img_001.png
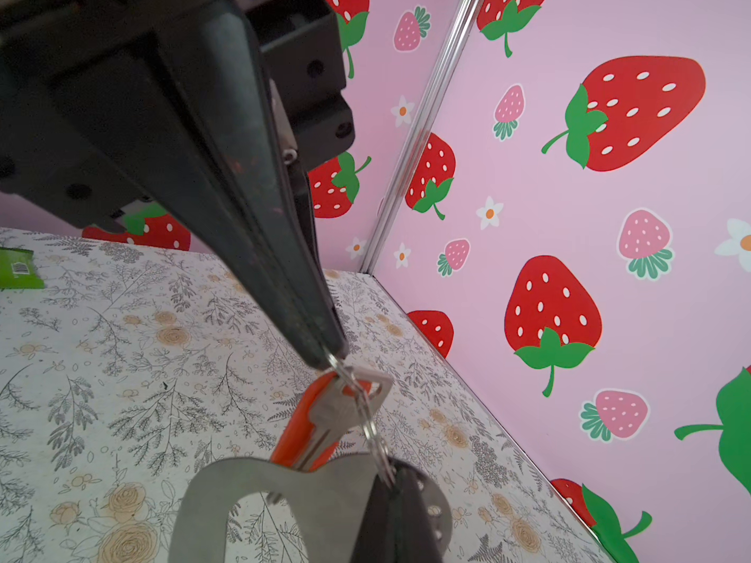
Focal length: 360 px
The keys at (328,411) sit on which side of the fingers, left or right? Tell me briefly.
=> Left, I think.
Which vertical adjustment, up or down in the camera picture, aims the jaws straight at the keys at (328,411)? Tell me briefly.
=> Looks like up.
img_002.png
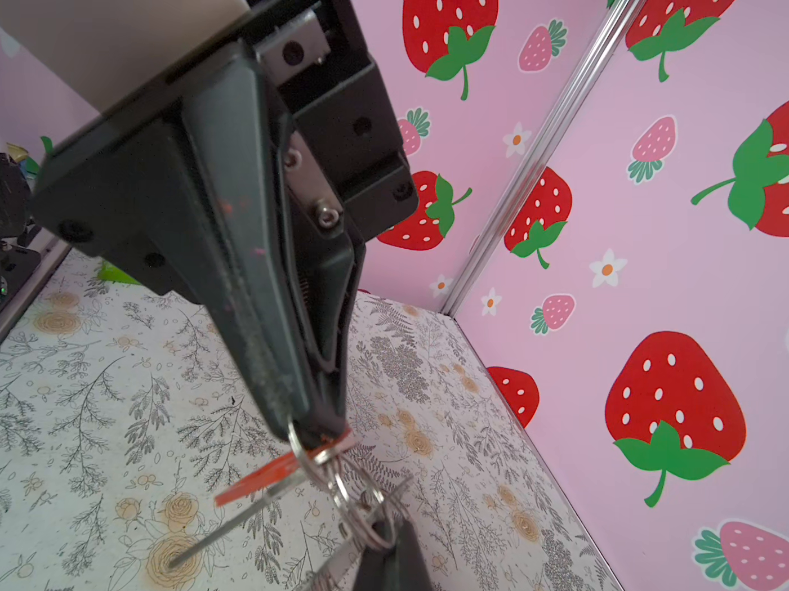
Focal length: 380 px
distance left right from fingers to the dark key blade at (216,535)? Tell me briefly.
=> Maybe 14.6 cm left.
